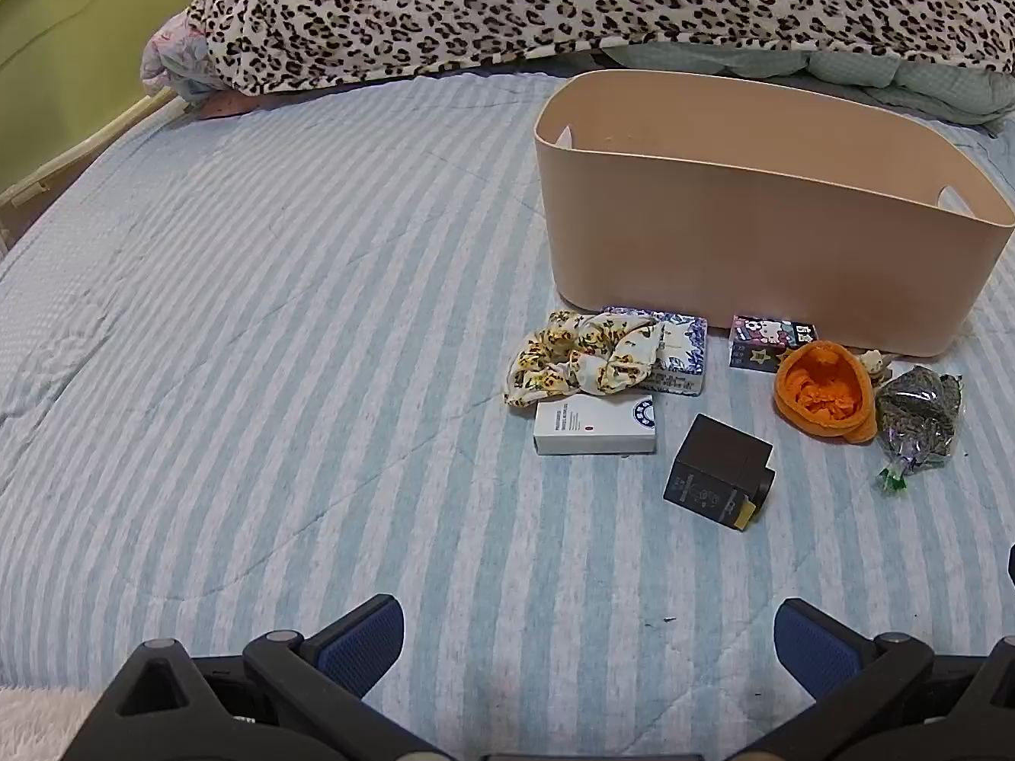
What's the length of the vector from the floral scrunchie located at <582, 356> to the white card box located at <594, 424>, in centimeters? Around 3.7 cm.
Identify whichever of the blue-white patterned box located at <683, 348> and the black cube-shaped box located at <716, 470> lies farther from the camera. My answer is the blue-white patterned box.
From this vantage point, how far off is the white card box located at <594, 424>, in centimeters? 27.8 cm or so.
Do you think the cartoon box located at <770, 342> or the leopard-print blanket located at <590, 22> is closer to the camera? Going with the cartoon box.
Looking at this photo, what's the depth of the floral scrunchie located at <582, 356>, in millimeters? The floral scrunchie located at <582, 356> sits about 287 mm away.
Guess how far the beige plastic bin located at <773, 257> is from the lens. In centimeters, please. Around 28.2 cm.
